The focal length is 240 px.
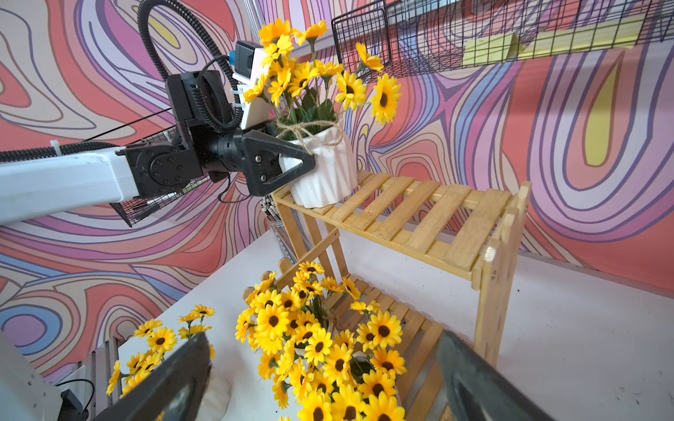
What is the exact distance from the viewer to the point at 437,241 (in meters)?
0.20

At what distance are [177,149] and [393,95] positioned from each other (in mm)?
274

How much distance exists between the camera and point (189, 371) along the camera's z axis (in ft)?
0.27

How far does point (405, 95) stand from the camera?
54.0 cm

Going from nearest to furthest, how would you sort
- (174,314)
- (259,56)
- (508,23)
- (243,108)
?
(259,56), (243,108), (508,23), (174,314)

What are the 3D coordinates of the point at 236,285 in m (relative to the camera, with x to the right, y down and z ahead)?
(-0.245, 0.192, 0.649)

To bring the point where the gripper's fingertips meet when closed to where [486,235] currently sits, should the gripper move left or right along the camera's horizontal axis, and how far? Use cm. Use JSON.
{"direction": "right", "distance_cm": 12.7}

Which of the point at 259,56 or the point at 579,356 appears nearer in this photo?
the point at 259,56

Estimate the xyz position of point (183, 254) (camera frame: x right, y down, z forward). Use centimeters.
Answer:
(-42.2, 12.2, 69.9)

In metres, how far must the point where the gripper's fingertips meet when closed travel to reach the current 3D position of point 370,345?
0.18

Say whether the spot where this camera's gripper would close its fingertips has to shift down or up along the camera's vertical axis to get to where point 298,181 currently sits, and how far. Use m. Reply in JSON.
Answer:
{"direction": "up", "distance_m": 0.083}

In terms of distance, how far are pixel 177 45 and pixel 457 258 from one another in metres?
0.74

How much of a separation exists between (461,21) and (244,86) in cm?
39.1

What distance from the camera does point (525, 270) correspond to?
1.508ft

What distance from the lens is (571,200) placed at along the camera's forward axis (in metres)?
0.42

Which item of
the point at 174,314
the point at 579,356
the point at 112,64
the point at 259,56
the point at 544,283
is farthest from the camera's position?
the point at 174,314

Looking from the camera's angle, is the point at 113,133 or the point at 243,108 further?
the point at 113,133

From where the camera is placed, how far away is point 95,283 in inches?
22.49

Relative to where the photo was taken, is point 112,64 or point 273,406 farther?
point 112,64

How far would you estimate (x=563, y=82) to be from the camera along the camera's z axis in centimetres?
36.3

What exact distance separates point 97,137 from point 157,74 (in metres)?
0.19

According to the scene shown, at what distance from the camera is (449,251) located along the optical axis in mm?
184

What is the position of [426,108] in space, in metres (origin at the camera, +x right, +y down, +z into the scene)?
(0.225, -0.211, 0.523)

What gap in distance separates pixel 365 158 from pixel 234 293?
0.51 meters

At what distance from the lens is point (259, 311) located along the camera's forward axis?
1.020ft

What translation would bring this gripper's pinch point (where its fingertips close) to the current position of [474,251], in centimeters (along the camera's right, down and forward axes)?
(11.2, -2.2, 8.2)

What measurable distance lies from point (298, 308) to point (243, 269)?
42.6 cm
